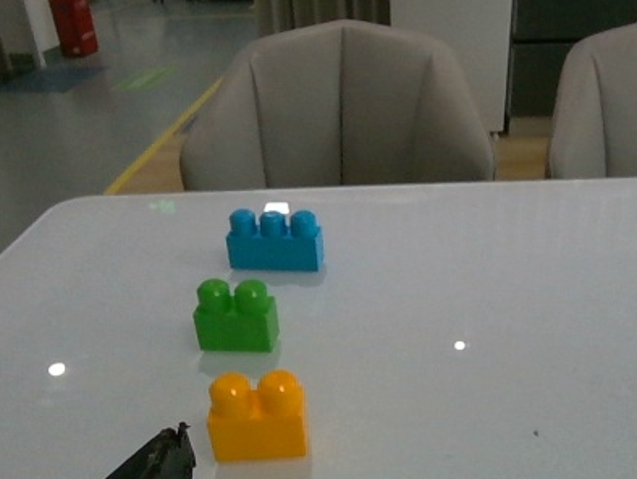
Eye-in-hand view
distance from camera to the yellow block seen at (x=259, y=421)? In mm, please.
Maybe 423 millimeters.
Tell me how much more distant the surface at (x=84, y=345) is than the surface at (x=621, y=355). In mm, please.
Roughly 83 millimeters.
Compared with the surface at (x=464, y=392), is the surface at (x=450, y=63) closer to the camera? Answer yes or no.
no
Determine the distance from the surface at (x=450, y=63) to the yellow block seen at (x=259, y=421). In mm, please.
Looks like 764 millimeters.
